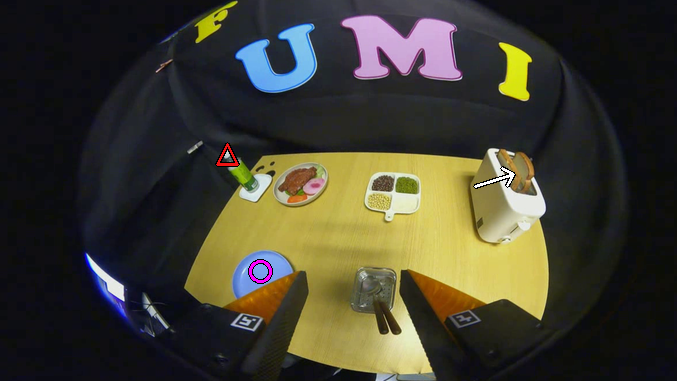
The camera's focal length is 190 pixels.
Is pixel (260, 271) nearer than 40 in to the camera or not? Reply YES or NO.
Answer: YES
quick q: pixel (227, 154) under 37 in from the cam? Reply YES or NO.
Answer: YES
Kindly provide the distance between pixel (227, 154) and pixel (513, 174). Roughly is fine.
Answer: 33 in
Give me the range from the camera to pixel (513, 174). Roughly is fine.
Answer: 10 in
